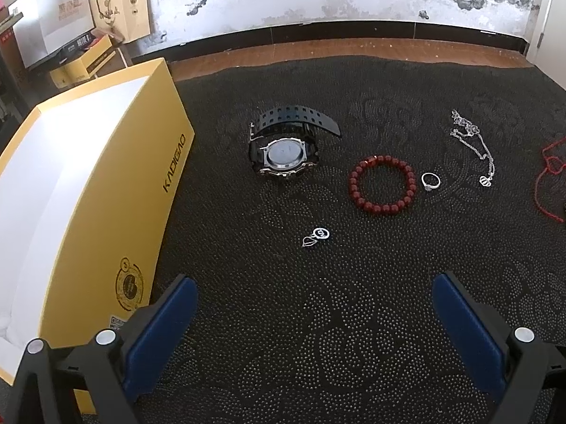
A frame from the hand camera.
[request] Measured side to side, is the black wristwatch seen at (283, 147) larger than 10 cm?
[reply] No
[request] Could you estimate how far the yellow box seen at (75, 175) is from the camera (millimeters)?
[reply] About 299 mm
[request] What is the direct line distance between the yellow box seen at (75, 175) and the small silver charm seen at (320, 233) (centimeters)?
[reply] About 34.0 cm
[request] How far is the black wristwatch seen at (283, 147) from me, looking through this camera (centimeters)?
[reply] About 28.0 cm
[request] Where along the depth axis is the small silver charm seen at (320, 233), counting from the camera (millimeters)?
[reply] About 236 mm
